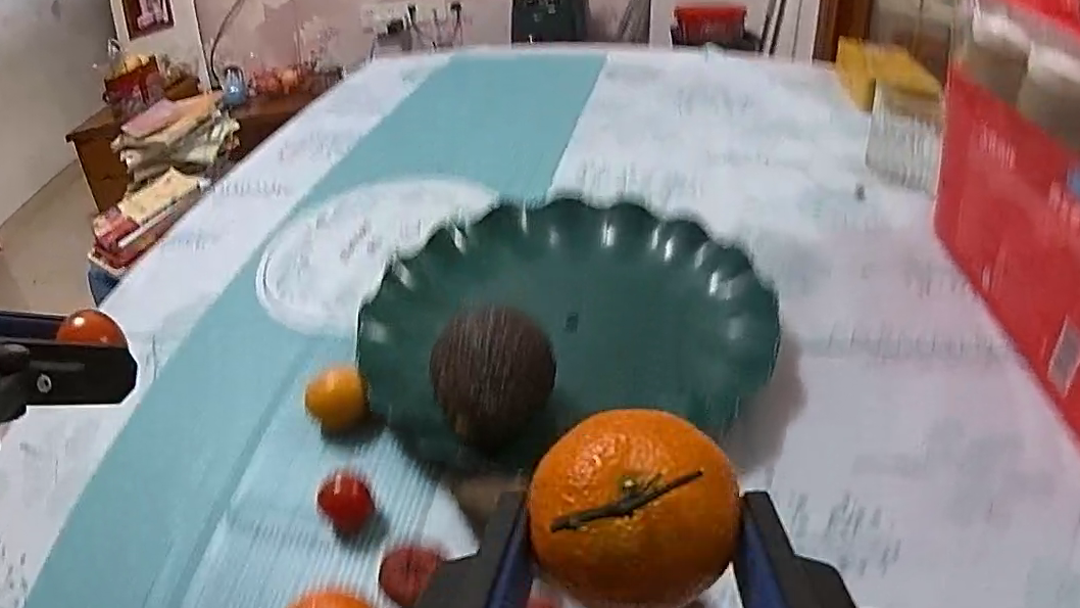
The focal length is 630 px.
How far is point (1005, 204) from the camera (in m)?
0.350
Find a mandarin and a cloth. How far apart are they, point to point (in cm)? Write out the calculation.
Mandarin: at (634, 511), depth ≈ 9.8 cm
Cloth: at (835, 408), depth ≈ 33.0 cm
Gap across the image ≈ 11.1 cm
Depth gap = 33.0 - 9.8 = 23.2 cm
Total distance = √(gap across the image² + depth gap²) = √(11.1² + 23.2²) = 25.7 cm
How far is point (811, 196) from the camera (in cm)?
50.9
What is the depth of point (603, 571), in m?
0.098
